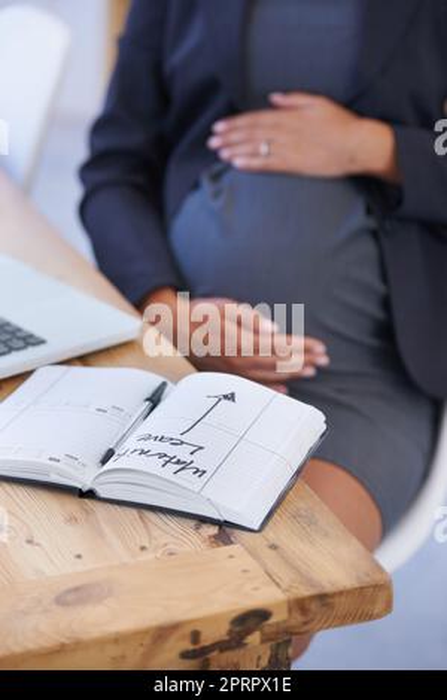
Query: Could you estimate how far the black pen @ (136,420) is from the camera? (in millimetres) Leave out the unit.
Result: 1424
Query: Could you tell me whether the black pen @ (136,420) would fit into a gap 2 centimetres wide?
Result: yes
